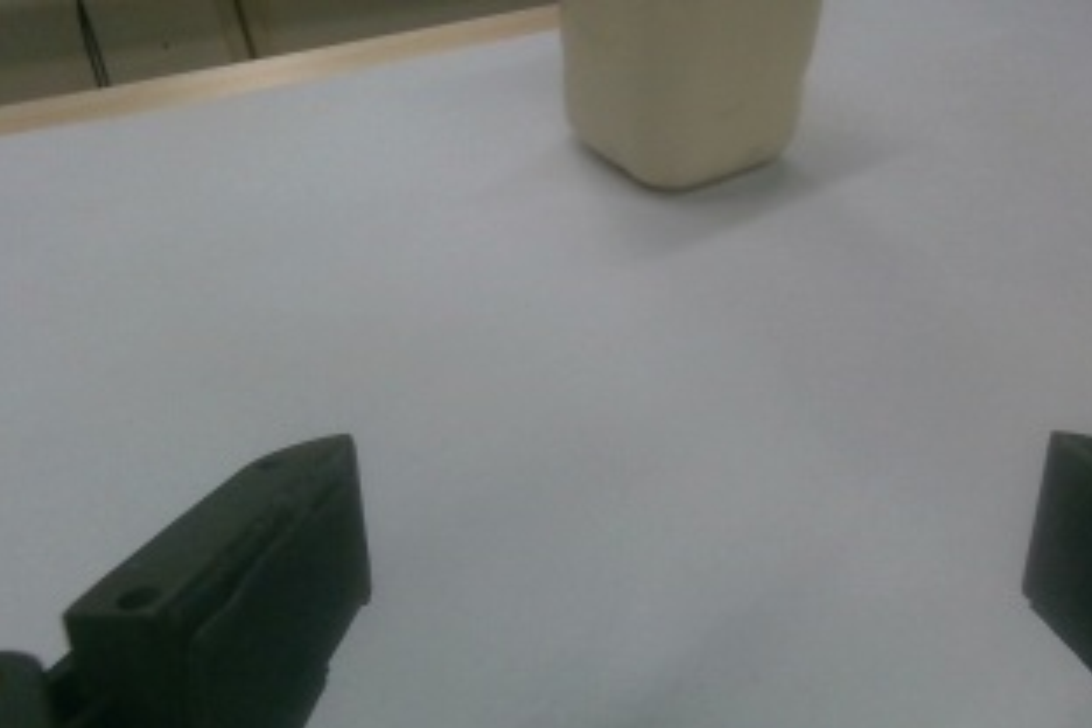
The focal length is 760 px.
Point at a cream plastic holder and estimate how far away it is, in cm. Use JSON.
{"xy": [687, 68], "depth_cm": 26.5}
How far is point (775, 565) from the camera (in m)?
0.18
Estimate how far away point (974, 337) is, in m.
0.25
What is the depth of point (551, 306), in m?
0.25
